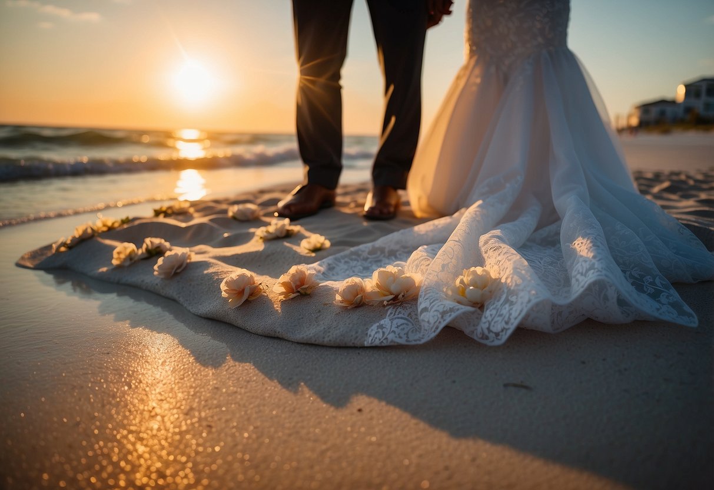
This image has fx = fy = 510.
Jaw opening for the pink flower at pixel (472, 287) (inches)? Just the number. 4.2
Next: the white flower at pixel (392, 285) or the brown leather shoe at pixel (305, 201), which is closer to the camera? white flower
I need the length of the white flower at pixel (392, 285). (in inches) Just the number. 4.9
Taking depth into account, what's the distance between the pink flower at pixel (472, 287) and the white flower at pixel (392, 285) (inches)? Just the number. 7.1
